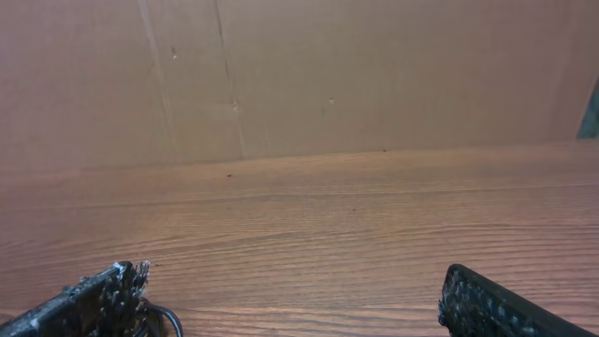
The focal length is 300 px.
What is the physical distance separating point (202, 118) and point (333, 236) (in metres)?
0.384

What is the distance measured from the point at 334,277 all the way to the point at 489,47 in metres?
0.488

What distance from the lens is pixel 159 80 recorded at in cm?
60.0

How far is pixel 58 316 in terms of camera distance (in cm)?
6.1

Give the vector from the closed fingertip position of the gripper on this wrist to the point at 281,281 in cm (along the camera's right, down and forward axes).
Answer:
(-1.7, 9.1, 24.1)

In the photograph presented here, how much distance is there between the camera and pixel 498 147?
584 millimetres

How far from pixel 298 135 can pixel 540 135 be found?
47.6 cm

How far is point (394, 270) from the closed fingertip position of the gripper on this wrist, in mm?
273

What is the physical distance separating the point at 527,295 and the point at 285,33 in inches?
20.00

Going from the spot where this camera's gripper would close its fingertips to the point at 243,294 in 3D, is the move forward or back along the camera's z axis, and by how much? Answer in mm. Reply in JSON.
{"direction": "forward", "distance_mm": 229}

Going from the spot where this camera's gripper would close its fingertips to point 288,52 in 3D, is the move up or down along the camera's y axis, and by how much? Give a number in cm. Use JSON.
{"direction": "up", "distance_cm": 24.6}

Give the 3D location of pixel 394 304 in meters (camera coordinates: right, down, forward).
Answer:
(0.095, 0.134, 0.294)

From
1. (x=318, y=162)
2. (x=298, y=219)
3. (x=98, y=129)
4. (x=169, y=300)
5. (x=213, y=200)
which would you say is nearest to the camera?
(x=169, y=300)

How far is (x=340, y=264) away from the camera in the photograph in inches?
13.78

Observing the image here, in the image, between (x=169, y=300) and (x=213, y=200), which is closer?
(x=169, y=300)

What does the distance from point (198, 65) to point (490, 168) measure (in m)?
0.559

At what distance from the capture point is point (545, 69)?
0.539 meters

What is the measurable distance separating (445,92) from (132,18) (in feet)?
1.958

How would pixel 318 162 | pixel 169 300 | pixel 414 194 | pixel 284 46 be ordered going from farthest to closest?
1. pixel 318 162
2. pixel 284 46
3. pixel 414 194
4. pixel 169 300

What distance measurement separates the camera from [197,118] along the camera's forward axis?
2.055 feet

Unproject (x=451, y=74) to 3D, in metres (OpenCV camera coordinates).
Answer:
(0.284, -0.170, 0.555)

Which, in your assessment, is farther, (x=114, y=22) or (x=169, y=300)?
(x=114, y=22)

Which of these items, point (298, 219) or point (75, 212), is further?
point (75, 212)

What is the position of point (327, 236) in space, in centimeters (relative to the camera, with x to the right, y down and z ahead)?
(4.0, 9.1, 39.7)

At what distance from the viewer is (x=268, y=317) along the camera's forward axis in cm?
29.5

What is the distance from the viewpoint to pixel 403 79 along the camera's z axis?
564mm

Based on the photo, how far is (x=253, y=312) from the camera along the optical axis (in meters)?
0.302
